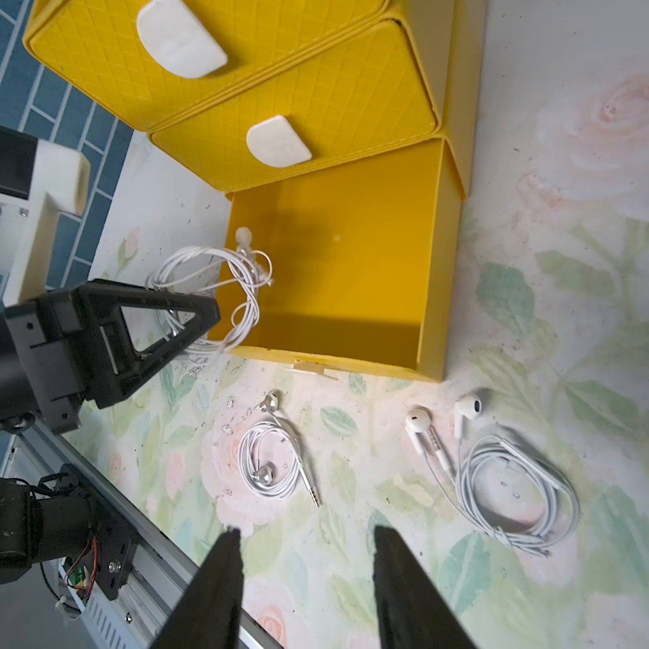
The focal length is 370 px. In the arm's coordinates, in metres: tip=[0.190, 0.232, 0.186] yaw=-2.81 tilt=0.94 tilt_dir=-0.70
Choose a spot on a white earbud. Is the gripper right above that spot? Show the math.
White earbud: at (467, 406)
Going straight down, the gripper lands at: (459, 496)
Error right in the picture ≈ 0.012 m
Error up in the picture ≈ 0.051 m
Picture right, in the arm's axes = (cos(yaw), sin(yaw)) = (cos(-2.81), sin(-2.81)) = (-0.946, -0.326)
Picture up, in the arm's axes = (-sin(yaw), cos(yaw)) = (0.326, -0.946)
Move = error right * picture right + error up * picture up = 0.012 * (-0.946, -0.326) + 0.051 * (0.326, -0.946) = (0.005, -0.052) m
New position = tip + move = (0.190, 0.232) + (0.005, -0.052) = (0.195, 0.180) m
Distance to move = sqrt(0.005^2 + (-0.052)^2) = 0.052 m
Lined up (within 0.02 m)? 0.052 >= 0.02, so no
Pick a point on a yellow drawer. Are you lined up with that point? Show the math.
Yellow drawer: at (352, 100)
Going straight down, the gripper lands at: (459, 496)
Error right in the picture ≈ -0.004 m
Error up in the picture ≈ 0.194 m
Picture right, in the arm's axes = (cos(yaw), sin(yaw)) = (cos(-2.81), sin(-2.81)) = (-0.946, -0.326)
Picture up, in the arm's axes = (-sin(yaw), cos(yaw)) = (0.326, -0.946)
Move = error right * picture right + error up * picture up = -0.004 * (-0.946, -0.326) + 0.194 * (0.326, -0.946) = (0.067, -0.182) m
New position = tip + move = (0.190, 0.232) + (0.067, -0.182) = (0.257, 0.050) m
Distance to move = sqrt(0.067^2 + (-0.182)^2) = 0.194 m
Lined up (within 0.02 m)? 0.194 >= 0.02, so no
